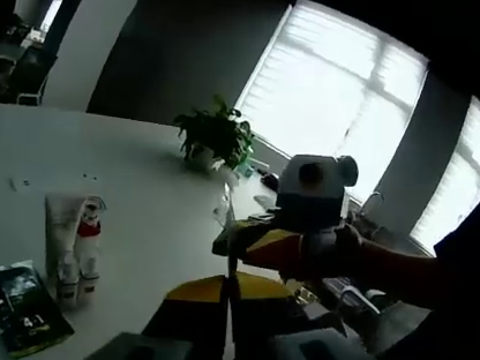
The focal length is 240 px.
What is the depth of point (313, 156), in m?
0.24
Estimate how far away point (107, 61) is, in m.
3.56
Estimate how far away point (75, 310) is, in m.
0.29
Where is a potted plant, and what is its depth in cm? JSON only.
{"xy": [217, 135], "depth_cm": 110.4}
